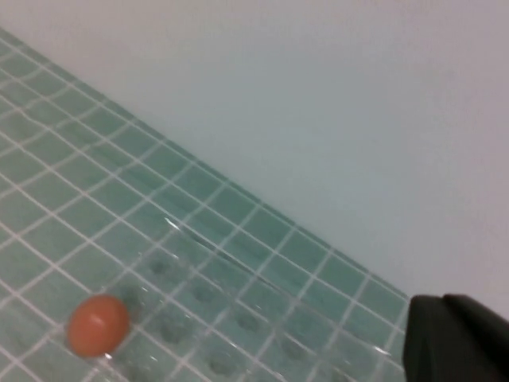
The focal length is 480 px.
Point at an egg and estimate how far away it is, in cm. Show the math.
Pixel: (98, 325)
Edge pixels: (76, 307), (118, 345)
Size in the image = sqrt((118 - 76)**2 + (345 - 307)**2) = 57 px
True size ~ 4.4 cm
Depth = focal length * true size / size in the image = 480 * 4.4 / 57 = 37.1 cm
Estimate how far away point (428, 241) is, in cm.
45.2
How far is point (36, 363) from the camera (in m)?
0.360
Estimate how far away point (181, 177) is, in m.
0.533
